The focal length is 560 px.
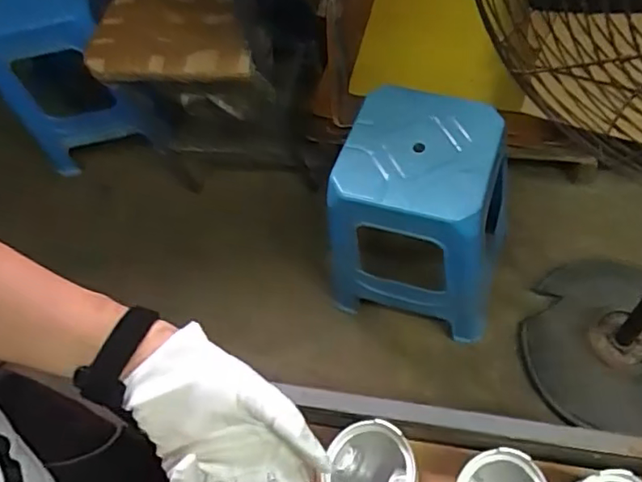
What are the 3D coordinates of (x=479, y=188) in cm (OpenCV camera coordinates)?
(27.7, -9.3, 92.6)

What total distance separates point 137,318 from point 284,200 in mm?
1084

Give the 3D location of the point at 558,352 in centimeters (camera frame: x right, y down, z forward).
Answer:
(53.4, 24.8, 118.2)

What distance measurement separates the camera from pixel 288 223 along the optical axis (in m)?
1.491

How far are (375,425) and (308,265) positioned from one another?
90.9 cm

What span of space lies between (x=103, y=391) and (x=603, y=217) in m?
1.276

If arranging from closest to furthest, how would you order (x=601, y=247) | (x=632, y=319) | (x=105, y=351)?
(x=105, y=351)
(x=632, y=319)
(x=601, y=247)

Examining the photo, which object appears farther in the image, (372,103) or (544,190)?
(544,190)

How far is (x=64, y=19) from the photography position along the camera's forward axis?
1339 millimetres

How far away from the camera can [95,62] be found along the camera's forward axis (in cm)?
116.5

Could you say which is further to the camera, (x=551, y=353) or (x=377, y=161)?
(x=551, y=353)

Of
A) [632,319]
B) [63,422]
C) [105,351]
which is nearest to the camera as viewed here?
[105,351]

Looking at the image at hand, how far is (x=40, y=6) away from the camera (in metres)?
1.387

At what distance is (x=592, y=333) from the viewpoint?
1136mm

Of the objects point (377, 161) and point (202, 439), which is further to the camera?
point (377, 161)

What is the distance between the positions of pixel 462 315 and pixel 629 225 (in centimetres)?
54.3

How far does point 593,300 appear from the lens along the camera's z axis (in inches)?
46.61

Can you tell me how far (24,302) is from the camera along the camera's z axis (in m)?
0.420

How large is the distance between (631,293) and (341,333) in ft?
2.209

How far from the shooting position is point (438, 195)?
3.102 ft

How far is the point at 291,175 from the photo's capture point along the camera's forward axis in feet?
5.024

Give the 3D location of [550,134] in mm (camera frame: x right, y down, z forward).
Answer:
(572, -266, 1293)

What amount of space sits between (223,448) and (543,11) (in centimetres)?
49.4
